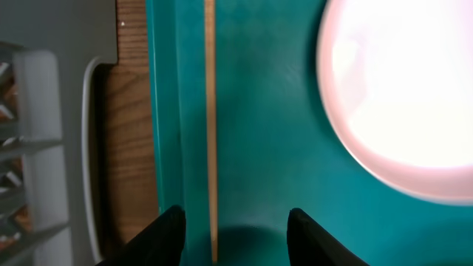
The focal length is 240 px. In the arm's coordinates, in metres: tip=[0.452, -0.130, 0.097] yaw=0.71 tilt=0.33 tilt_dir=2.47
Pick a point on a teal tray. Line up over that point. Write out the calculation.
Teal tray: pixel (288, 167)
Spot straight below the gripper: (243, 160)
Error right in the picture ~ 0.034 m
Error up in the picture ~ -0.004 m
Picture right, in the arm's axes = (cos(yaw), sin(yaw)) = (cos(0.71), sin(0.71)) = (0.758, 0.652)
Picture up, in the arm's axes = (-sin(yaw), cos(yaw)) = (-0.652, 0.758)
Move = error right * picture right + error up * picture up = 0.034 * (0.758, 0.652) + (-0.004) * (-0.652, 0.758) = (0.028, 0.019) m
Target = tip + move = (0.452, -0.130) + (0.028, 0.019) = (0.480, -0.111) m
Distance to move = sqrt(0.028**2 + 0.019**2) = 0.034 m
Already lined up (within 0.02 m)? 0.034 >= 0.02, so no
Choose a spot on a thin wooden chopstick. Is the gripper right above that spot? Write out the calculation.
Thin wooden chopstick: pixel (212, 170)
Spot straight below the gripper: (243, 160)
Error right in the picture ~ -0.025 m
Error up in the picture ~ -0.009 m
Picture right, in the arm's axes = (cos(yaw), sin(yaw)) = (cos(0.71), sin(0.71)) = (0.758, 0.652)
Picture up, in the arm's axes = (-sin(yaw), cos(yaw)) = (-0.652, 0.758)
Move = error right * picture right + error up * picture up = -0.025 * (0.758, 0.652) + (-0.009) * (-0.652, 0.758) = (-0.013, -0.023) m
Target = tip + move = (0.452, -0.130) + (-0.013, -0.023) = (0.439, -0.153) m
Distance to move = sqrt((-0.013)**2 + (-0.023)**2) = 0.026 m
Lined up (within 0.02 m)? 0.026 >= 0.02, so no
